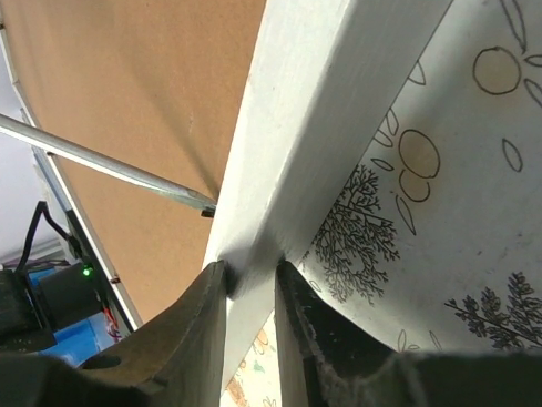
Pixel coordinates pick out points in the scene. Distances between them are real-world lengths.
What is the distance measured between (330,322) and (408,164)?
0.124ft

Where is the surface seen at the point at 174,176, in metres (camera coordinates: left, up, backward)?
(0.044, 0.012, -0.216)

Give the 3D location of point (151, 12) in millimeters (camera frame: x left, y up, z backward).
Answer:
(46, 73, -183)

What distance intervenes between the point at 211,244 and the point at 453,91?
0.08 metres

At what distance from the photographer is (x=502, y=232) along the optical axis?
9.1 centimetres

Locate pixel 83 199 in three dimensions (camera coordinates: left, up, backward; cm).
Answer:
(15.0, 0.4, -37.8)

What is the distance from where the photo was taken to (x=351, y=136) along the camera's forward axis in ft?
0.34

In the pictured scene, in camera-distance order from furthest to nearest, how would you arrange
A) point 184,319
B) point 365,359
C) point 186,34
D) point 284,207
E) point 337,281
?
point 186,34 > point 337,281 > point 284,207 > point 184,319 > point 365,359

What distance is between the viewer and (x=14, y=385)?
0.105 ft

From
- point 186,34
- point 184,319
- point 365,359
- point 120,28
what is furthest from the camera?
point 120,28

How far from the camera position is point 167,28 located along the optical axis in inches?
6.94

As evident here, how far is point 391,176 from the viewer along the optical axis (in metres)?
0.11

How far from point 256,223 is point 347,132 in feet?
0.11

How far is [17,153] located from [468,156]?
30.24 inches

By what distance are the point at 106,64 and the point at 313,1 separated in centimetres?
19.2

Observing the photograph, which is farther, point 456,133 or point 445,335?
point 445,335

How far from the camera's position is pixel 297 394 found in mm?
79

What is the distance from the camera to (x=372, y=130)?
4.20 inches

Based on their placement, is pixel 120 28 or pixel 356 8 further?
pixel 120 28

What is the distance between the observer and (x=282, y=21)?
0.09m

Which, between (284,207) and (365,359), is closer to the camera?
(365,359)

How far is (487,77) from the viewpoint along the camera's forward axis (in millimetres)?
83

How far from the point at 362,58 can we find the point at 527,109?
0.092 ft
